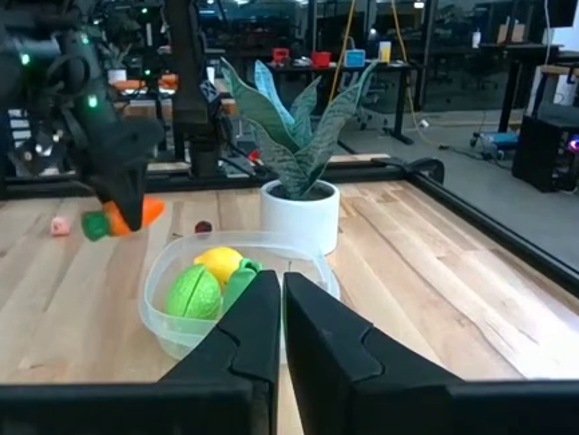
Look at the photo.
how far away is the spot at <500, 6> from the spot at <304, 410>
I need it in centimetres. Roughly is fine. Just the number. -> 462
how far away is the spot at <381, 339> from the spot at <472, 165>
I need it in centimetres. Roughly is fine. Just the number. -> 421
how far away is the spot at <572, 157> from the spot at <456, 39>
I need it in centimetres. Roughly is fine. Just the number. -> 182
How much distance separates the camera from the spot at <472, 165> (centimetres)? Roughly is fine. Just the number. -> 395
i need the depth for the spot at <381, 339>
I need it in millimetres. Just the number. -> 73
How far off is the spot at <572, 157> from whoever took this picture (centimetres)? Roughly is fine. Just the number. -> 329
